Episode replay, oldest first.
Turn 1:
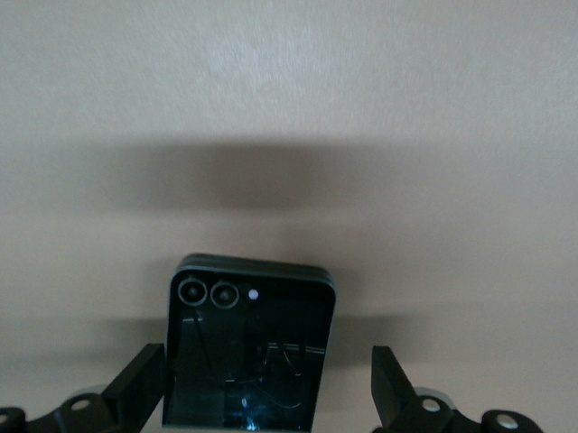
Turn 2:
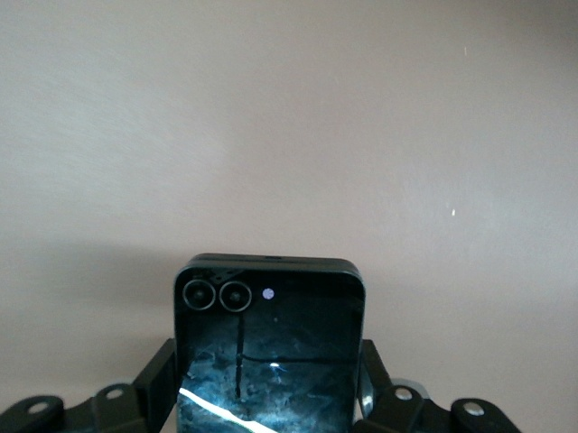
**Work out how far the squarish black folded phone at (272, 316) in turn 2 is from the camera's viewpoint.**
~136 mm

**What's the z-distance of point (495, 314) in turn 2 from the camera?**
~307 mm

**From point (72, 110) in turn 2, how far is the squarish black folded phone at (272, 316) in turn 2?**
~172 mm

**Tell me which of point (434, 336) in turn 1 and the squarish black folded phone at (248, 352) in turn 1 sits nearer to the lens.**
the squarish black folded phone at (248, 352) in turn 1

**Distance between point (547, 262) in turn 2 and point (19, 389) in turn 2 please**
~419 mm

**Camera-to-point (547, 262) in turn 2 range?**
~323 mm

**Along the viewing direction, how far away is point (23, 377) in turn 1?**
~166 mm

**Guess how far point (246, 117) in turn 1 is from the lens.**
~143 mm

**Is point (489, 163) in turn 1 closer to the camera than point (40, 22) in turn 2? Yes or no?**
yes

